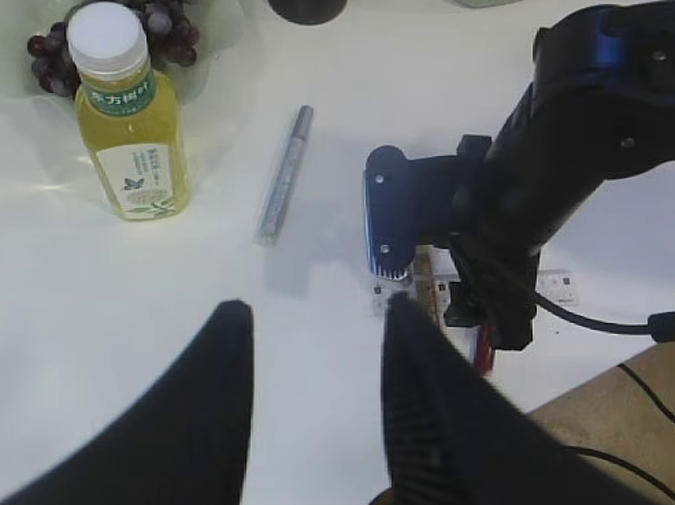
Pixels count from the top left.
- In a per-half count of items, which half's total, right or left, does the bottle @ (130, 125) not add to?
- Right
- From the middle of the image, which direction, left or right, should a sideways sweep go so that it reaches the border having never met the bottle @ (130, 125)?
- Right
